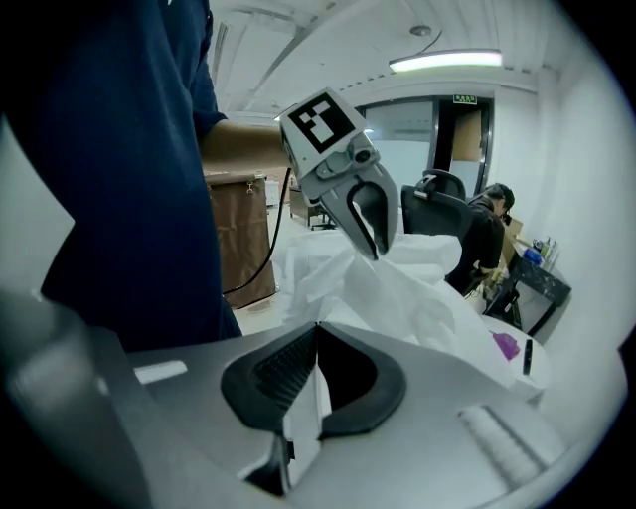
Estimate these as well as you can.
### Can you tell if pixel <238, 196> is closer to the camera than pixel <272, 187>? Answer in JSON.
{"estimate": true}

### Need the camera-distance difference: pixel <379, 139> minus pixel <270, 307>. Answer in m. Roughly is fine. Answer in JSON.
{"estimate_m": 1.3}

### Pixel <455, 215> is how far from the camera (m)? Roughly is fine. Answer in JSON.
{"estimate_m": 0.5}

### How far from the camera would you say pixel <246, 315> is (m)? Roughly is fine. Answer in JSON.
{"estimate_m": 1.1}

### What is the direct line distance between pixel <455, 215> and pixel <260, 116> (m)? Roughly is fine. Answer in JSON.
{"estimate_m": 4.7}

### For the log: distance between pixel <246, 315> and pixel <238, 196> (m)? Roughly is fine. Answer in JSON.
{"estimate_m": 0.9}

